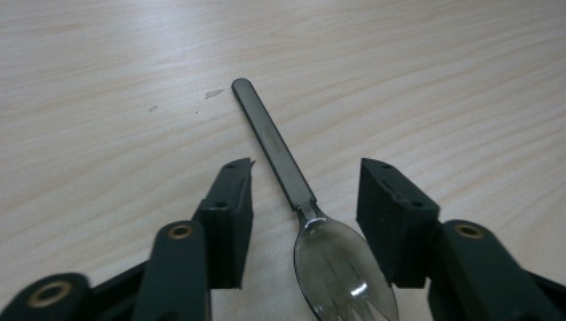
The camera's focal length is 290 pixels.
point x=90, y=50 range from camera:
171mm.
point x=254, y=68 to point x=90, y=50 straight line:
99mm.
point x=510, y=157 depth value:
147mm.
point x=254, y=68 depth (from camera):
170mm.
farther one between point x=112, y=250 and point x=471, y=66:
Point x=471, y=66.
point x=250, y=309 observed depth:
103mm.
